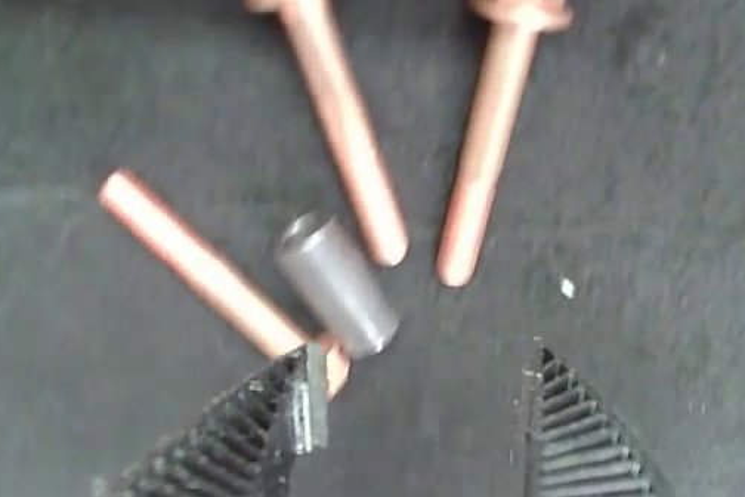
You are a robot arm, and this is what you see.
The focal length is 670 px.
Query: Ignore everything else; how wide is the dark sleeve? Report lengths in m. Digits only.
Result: 0.017
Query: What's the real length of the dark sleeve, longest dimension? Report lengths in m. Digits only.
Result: 0.038
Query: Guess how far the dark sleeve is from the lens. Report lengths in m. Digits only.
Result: 0.150
